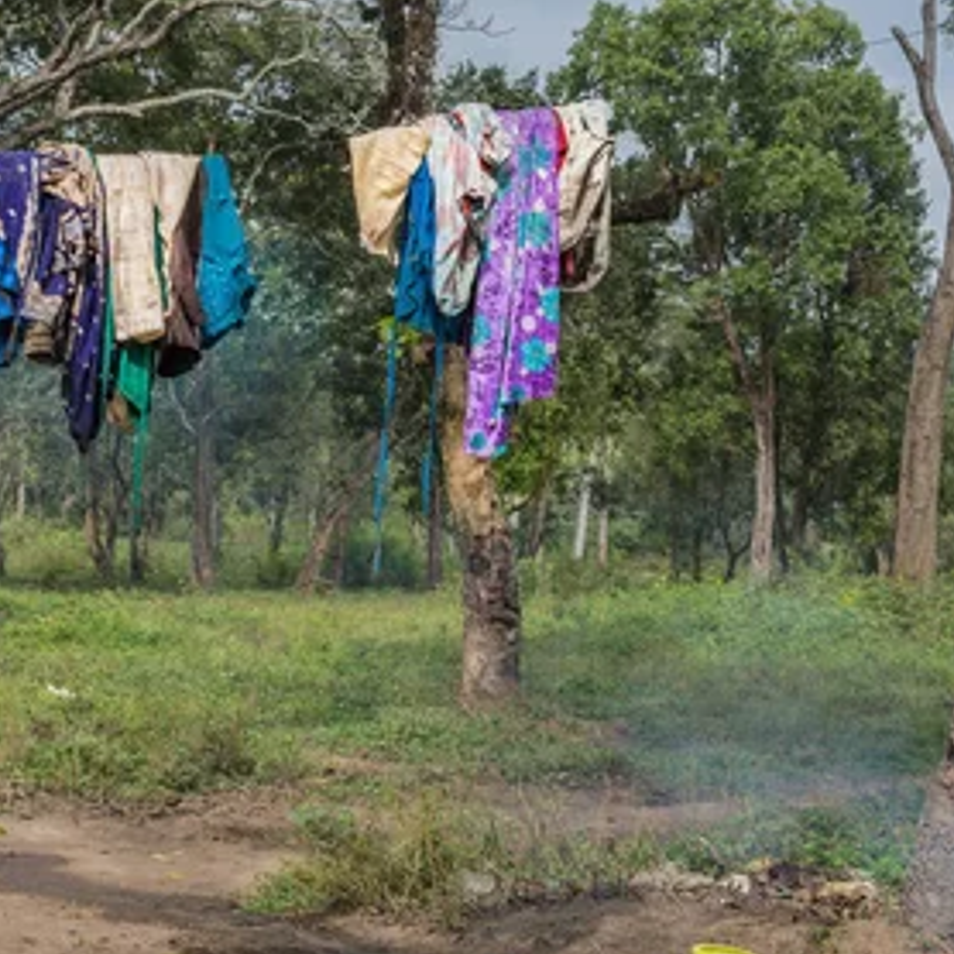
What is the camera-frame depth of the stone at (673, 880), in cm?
636.3
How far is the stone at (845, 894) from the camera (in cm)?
596.9
